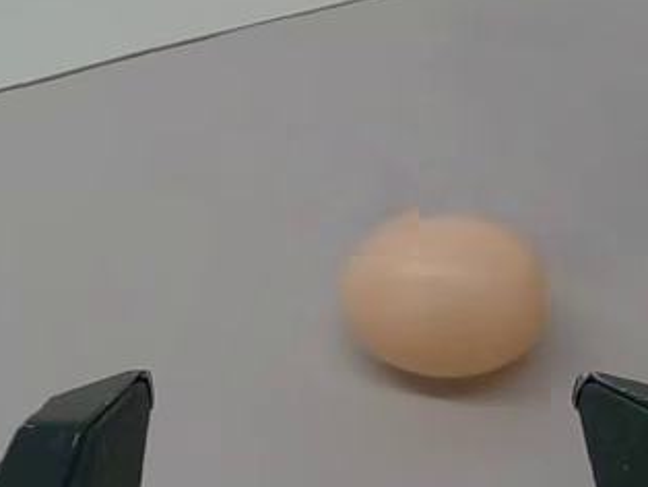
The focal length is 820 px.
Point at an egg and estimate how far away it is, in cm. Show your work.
Pixel: (444, 294)
Endpoints: (342, 291), (546, 301)
Size in the image = √((546 − 342)² + (301 − 291)²) = 204 px
True size ≈ 4.7 cm
Depth = focal length × true size / size in the image = 820 × 4.7 / 204 = 18.9 cm
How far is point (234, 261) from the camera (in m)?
0.24
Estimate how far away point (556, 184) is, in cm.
23.7
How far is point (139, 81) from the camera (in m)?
0.31
